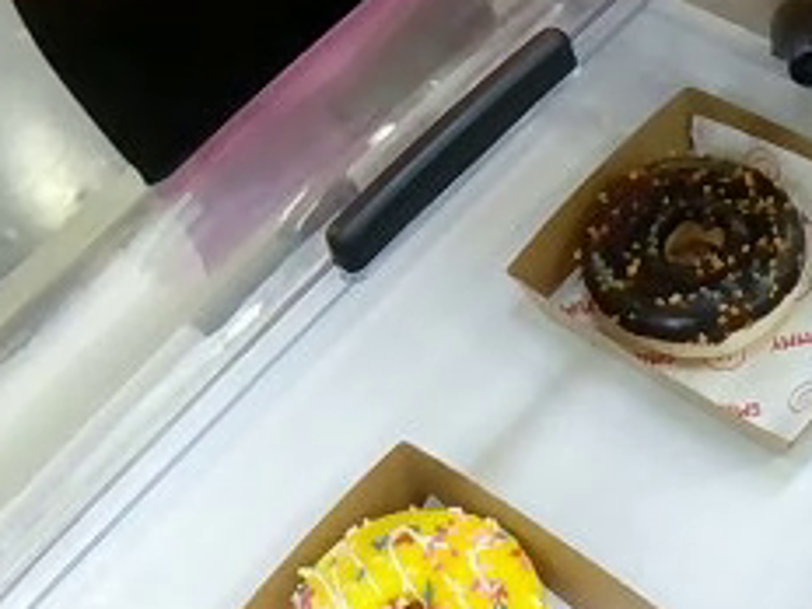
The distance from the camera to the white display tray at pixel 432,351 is 528 millimetres.
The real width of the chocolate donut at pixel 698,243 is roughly 92 millimetres.
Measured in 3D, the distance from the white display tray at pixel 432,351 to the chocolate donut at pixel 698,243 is 120 millimetres.
